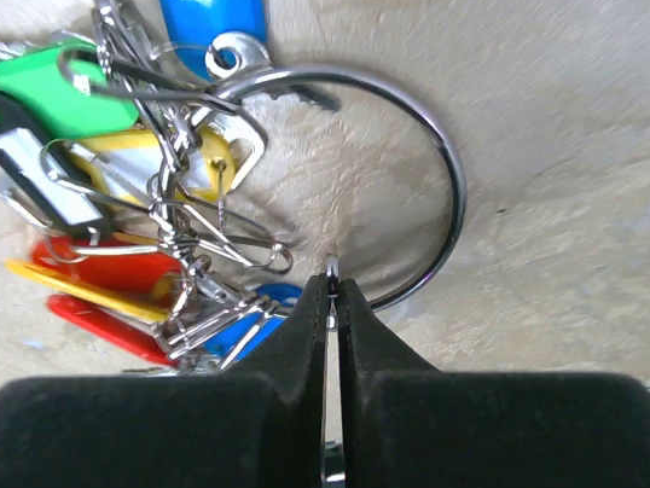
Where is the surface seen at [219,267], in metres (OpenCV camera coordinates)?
(-0.034, 0.008, 0.154)

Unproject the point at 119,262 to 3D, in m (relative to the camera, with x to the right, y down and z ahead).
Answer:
(-0.064, 0.006, 0.149)

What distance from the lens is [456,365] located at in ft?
0.59

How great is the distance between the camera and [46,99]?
0.12m

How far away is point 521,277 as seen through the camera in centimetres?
14.9

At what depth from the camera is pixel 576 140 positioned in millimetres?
118

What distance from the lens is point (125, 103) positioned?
0.11 meters

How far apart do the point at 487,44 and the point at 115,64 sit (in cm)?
8.2

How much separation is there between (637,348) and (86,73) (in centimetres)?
19.5

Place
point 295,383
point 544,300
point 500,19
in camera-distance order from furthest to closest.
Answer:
point 544,300 > point 500,19 > point 295,383

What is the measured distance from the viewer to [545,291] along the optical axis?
0.502 ft

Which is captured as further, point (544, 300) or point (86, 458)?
point (544, 300)

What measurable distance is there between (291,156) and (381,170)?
24mm

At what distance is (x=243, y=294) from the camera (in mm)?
154

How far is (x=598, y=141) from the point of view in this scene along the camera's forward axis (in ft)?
0.39

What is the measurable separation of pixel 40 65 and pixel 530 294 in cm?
15.2

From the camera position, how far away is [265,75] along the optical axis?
10.9 cm

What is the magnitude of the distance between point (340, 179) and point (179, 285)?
6.3 centimetres

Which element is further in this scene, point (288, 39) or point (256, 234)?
point (256, 234)

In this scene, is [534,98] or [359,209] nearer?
[534,98]

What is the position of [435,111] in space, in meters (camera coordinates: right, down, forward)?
(0.027, -0.033, 0.116)

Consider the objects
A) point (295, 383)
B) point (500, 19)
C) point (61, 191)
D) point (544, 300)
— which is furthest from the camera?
point (544, 300)
